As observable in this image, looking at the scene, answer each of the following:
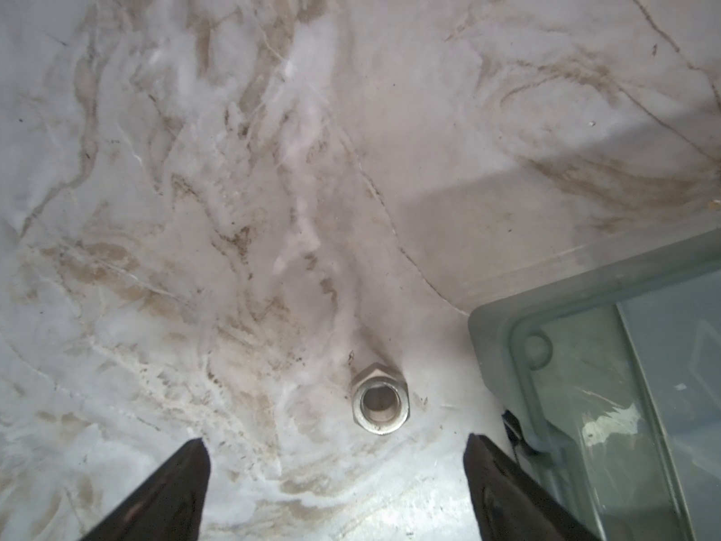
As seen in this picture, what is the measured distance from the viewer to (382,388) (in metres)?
0.133

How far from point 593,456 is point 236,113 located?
0.211 metres

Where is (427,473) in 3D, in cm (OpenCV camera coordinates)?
(2.9, 8.5, 13.5)

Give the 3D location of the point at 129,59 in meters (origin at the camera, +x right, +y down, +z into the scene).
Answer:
(-0.108, -0.091, 0.138)

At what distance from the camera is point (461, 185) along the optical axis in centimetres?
13.7

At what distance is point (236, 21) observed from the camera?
0.138 m

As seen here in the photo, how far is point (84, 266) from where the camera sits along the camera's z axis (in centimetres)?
13.7

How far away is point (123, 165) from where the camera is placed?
0.137 m

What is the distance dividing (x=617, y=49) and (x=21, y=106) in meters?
0.268

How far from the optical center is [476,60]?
13.8 centimetres

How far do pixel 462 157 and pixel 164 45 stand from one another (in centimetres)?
14.3

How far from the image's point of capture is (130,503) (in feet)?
0.207

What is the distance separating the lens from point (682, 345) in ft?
0.446

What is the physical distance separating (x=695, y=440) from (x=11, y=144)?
1.091 feet

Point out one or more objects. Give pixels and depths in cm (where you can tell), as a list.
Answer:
- organiser box (496,337)
- table (146,187): 13.7 cm
- silver nut (379,405): 13.3 cm
